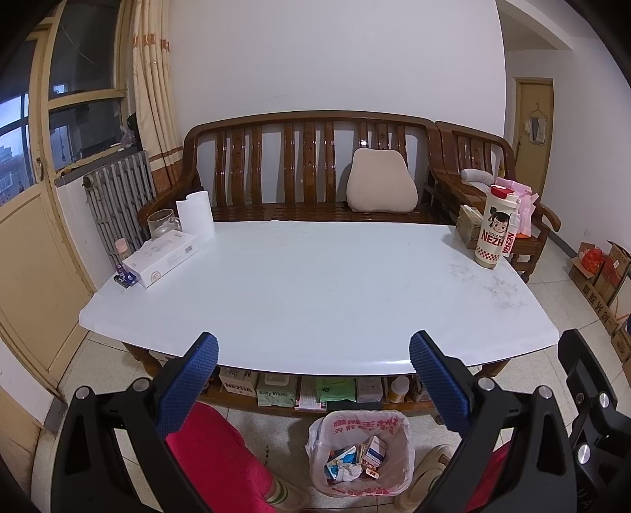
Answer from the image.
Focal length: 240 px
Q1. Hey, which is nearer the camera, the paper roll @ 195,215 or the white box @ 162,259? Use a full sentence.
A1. Between the paper roll @ 195,215 and the white box @ 162,259, the lens is nearest to the white box.

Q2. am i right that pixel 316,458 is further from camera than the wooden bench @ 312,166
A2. no

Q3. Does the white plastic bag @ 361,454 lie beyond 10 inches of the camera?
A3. yes

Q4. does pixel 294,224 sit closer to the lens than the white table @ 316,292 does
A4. no

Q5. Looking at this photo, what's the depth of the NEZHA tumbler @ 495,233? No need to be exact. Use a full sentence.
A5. The estimated depth of the NEZHA tumbler @ 495,233 from the camera is 17 inches.

